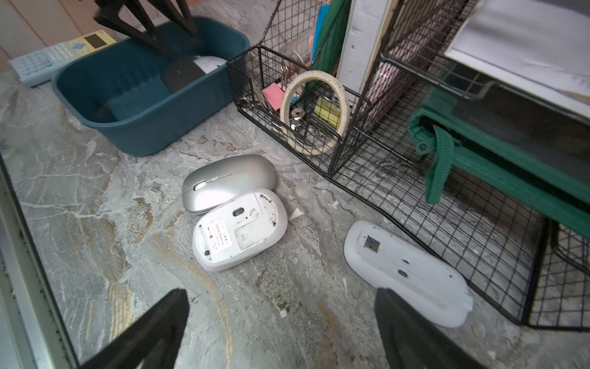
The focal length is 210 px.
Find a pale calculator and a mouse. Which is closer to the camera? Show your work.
Pale calculator: at (70, 49), depth ≈ 39.2 cm
Mouse: at (232, 176), depth ≈ 24.3 cm
Comparison: 24.3 < 39.2
Closer to the camera: mouse
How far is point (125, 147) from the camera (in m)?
0.263
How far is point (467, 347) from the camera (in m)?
0.183
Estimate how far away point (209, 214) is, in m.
0.213
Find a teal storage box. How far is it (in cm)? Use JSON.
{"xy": [109, 87], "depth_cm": 31.4}
